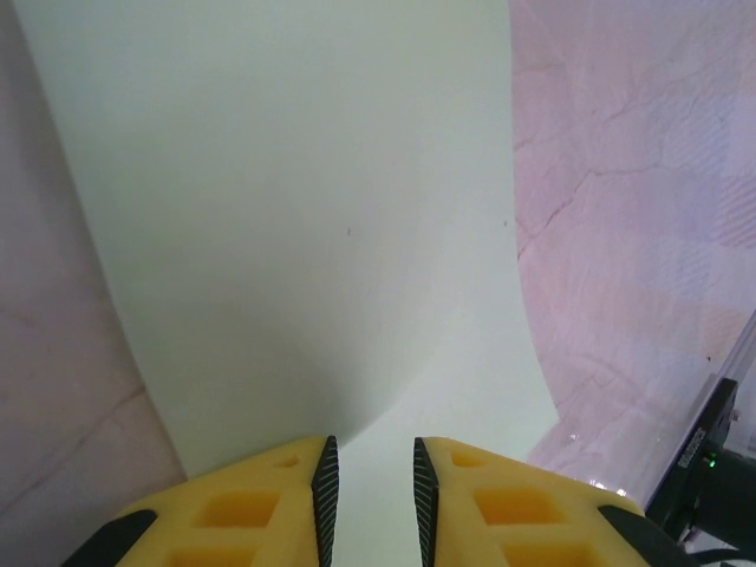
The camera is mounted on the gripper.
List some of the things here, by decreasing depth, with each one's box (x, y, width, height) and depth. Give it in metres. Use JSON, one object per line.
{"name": "black electronic device", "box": [646, 313, 110, 247], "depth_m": 0.334}
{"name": "white paper sheet", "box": [17, 0, 538, 566], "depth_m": 0.077}

